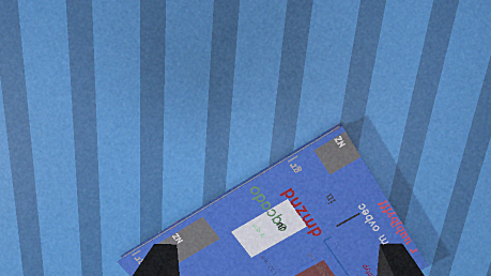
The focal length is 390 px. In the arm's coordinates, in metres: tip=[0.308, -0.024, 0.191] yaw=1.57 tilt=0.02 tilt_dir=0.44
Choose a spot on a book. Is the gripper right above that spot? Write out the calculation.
Book: at (279, 250)
Going straight down, the gripper lands at: (276, 145)
Gap right in the picture ≈ 0.002 m
Gap up in the picture ≈ -0.091 m
Picture right, in the arm's axes = (cos(yaw), sin(yaw)) = (cos(1.57), sin(1.57)) = (0.001, 1.000)
Picture up, in the arm's axes = (-sin(yaw), cos(yaw)) = (-1.000, 0.001)
Move = gap right × picture right + gap up × picture up = 0.002 × (0.001, 1.000) + (-0.091) × (-1.000, 0.001) = (0.091, 0.002) m
Target = tip + move = (0.308, -0.024) + (0.091, 0.002) = (0.399, -0.022) m
Length of the move = √(0.091² + 0.002²) = 0.091 m
Lined up (within 0.02 m)? 0.091 ≥ 0.02, so no
